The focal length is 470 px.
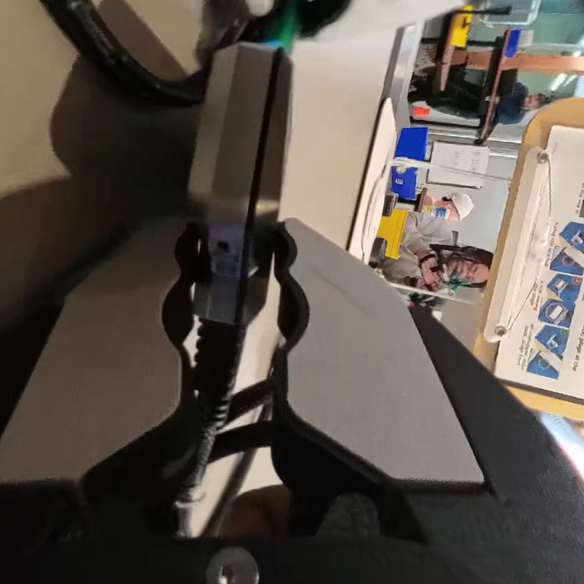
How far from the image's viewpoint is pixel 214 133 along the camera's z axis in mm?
92

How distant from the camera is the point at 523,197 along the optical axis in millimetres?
530

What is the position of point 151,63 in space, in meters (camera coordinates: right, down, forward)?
(-0.038, -0.061, 0.116)

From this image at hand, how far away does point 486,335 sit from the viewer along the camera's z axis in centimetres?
54.2

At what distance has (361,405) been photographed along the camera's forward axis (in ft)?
0.252

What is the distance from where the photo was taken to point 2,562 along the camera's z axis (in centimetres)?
5.4

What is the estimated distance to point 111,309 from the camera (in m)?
0.090

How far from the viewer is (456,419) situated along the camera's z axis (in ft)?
0.251

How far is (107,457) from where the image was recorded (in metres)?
0.065

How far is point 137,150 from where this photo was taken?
0.120 meters

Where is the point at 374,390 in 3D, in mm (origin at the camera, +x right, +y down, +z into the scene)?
(13, 16, 79)

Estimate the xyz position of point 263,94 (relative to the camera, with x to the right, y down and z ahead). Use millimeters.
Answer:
(-6, -41, 93)
